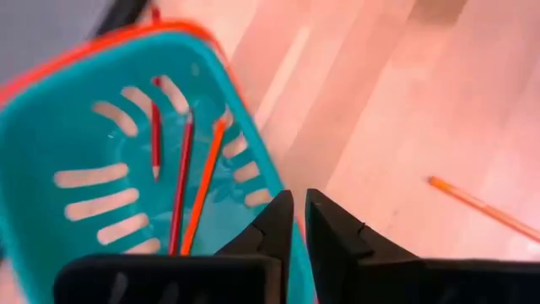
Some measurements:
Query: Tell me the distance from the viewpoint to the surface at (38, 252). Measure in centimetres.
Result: Around 16.9 cm
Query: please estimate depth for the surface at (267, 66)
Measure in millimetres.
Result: Around 263 mm
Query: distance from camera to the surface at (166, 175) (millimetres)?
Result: Around 252 mm
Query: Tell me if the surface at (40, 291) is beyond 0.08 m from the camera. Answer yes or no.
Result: Yes
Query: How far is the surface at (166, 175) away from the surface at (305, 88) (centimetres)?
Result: Around 15.4 cm
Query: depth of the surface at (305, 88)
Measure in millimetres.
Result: Around 264 mm
